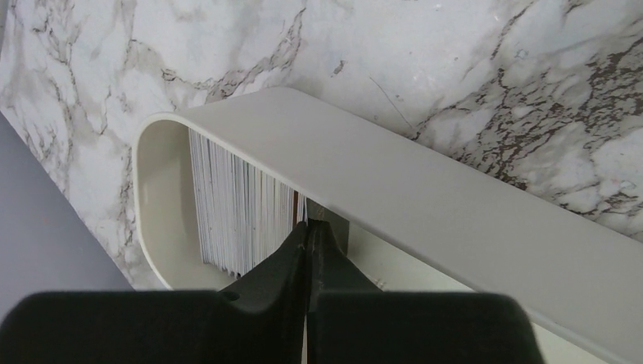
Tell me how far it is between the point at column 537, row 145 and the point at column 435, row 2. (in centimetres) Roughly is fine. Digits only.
7

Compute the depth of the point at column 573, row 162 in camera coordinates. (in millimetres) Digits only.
142

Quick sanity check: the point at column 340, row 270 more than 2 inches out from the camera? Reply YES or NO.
YES.

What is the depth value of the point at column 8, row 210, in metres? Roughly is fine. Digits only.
0.39

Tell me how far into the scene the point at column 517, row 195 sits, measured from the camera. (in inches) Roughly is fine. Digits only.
6

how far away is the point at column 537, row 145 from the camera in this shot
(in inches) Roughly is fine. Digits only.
6

